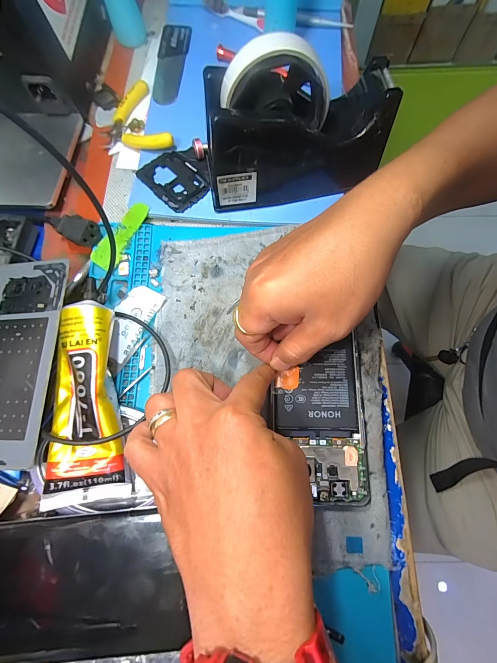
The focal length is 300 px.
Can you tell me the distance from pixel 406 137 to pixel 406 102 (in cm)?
12.9

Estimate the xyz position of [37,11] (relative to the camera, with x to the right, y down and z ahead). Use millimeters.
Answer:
(-177, -268, 262)

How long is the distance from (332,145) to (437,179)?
102 mm

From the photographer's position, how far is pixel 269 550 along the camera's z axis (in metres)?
0.129

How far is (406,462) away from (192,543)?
0.443 meters

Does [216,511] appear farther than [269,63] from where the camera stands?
No

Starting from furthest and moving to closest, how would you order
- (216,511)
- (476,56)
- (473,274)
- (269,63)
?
(476,56) → (473,274) → (269,63) → (216,511)

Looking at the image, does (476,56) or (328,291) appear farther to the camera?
(476,56)

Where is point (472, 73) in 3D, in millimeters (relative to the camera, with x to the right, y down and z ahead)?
(653, -745, 862)

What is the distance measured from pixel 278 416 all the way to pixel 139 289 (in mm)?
164

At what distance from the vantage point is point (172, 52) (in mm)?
348

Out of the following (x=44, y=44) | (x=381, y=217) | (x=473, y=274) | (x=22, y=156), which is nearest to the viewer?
(x=381, y=217)

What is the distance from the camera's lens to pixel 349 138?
0.250 meters

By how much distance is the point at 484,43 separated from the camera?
79.4 cm

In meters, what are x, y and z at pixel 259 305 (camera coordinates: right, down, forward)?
(0.007, -0.015, 0.188)

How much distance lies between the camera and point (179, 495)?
0.532 ft

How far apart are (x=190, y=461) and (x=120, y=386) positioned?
0.118 metres

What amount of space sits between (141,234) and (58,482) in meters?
0.211

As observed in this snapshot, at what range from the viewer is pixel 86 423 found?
0.217m

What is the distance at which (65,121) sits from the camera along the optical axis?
0.320 m

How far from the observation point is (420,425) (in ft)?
1.648

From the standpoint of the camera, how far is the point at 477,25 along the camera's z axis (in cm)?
75.7

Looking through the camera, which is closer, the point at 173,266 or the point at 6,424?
the point at 6,424
